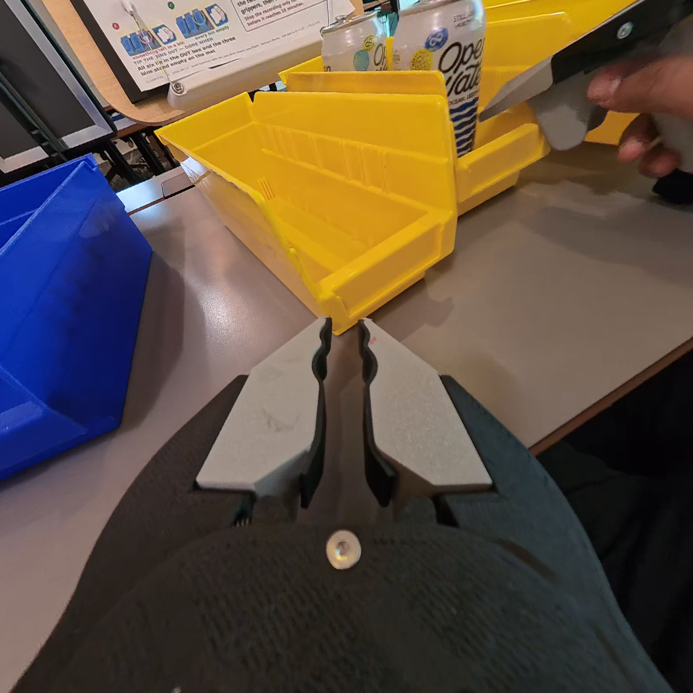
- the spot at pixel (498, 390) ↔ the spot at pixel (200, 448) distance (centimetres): 13.9
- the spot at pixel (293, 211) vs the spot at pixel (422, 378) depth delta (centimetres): 23.7
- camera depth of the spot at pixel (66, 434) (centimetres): 15.9
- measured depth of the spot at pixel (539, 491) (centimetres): 6.3
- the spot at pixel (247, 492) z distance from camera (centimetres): 6.3
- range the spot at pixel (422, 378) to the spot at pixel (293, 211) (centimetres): 30.0
